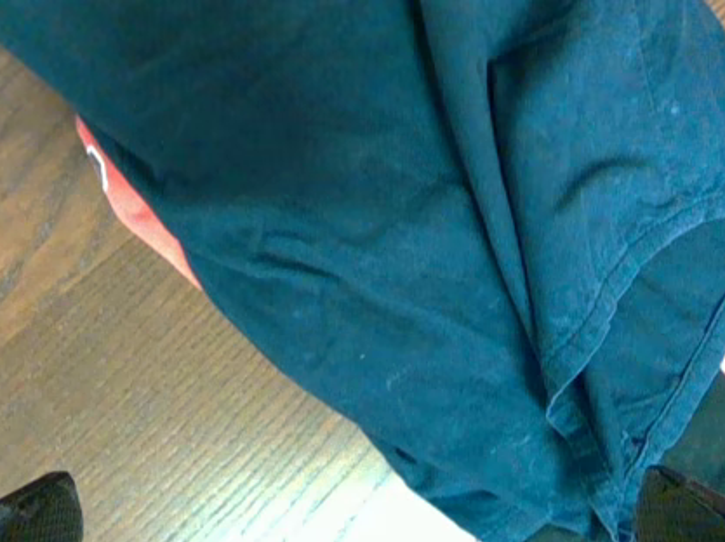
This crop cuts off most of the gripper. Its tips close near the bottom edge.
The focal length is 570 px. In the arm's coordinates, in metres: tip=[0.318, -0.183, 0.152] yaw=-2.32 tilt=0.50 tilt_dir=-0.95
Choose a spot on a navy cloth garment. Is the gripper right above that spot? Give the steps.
Navy cloth garment: at (475, 188)
Spot straight below the gripper: (314, 409)
Error right in the image ≈ 0.058 m
Error up in the image ≈ 0.090 m
Image right, in the arm's axes = (cos(yaw), sin(yaw)) = (cos(-2.32), sin(-2.32)) = (-0.681, -0.732)
Image up, in the arm's axes = (-sin(yaw), cos(yaw)) = (0.732, -0.681)
Move = error right × image right + error up × image up = 0.058 × (-0.681, -0.732) + 0.090 × (0.732, -0.681) = (0.026, -0.104) m
Goal = tip + move = (0.318, -0.183) + (0.026, -0.104) = (0.344, -0.287) m
Length of the move = √(0.026² + (-0.104)²) = 0.107 m
Lined up (within 0.02 m)? 0.107 ≥ 0.02, so no
